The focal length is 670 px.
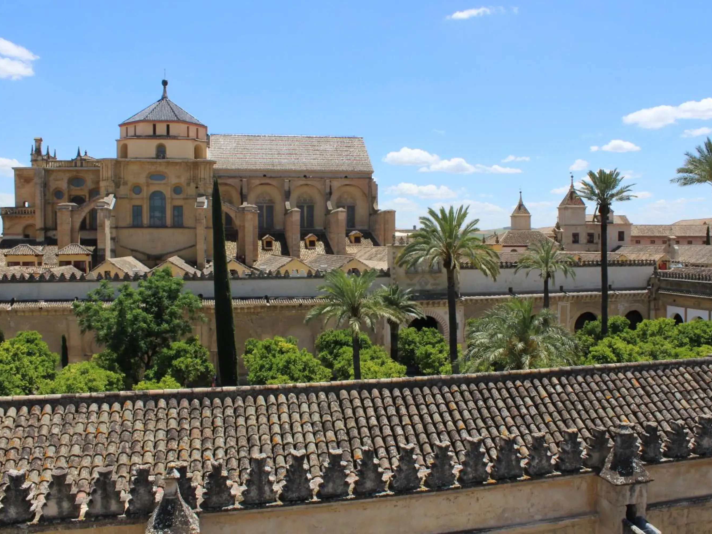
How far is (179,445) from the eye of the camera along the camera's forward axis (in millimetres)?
8943

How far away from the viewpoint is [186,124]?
44442mm

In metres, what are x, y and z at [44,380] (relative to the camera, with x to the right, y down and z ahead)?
(-10.38, 3.80, 22.67)

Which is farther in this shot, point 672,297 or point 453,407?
point 672,297

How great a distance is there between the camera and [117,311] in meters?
27.0

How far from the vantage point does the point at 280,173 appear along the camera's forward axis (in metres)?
50.8

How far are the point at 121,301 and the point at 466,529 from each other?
21.4 m

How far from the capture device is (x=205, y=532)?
801cm

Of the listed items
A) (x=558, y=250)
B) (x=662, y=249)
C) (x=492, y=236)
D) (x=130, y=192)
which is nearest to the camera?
(x=558, y=250)

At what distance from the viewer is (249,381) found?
2487 centimetres

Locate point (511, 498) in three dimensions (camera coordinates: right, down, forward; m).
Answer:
(2.07, 3.08, 8.91)

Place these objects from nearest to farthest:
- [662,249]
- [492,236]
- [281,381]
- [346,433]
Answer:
1. [346,433]
2. [281,381]
3. [662,249]
4. [492,236]

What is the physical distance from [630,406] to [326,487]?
17.4 ft

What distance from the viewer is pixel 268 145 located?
53.3 meters

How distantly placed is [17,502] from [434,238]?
841 inches

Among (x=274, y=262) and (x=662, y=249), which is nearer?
(x=274, y=262)

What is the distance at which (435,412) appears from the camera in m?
9.94

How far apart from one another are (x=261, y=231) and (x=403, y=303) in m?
22.3

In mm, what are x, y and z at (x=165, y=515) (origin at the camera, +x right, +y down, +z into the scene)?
(-2065, 2700, 7358)

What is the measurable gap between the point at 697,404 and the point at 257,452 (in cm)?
709

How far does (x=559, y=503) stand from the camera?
9.08 meters

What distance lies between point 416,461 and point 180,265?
30.8m

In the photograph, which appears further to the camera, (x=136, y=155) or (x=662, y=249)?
(x=662, y=249)
